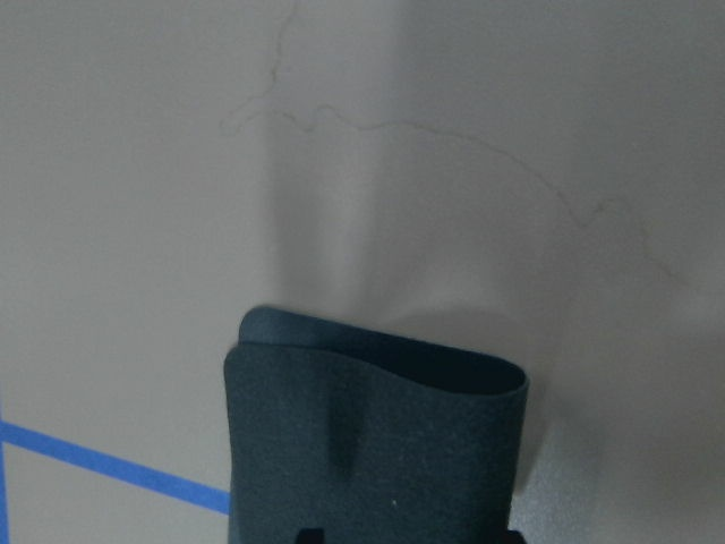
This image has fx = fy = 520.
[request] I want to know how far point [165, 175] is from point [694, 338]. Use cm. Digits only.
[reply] 16.7
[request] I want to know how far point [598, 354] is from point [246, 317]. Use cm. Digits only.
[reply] 11.1
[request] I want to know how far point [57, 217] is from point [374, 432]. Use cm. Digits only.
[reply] 13.7
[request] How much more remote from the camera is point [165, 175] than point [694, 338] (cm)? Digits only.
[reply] 3.1
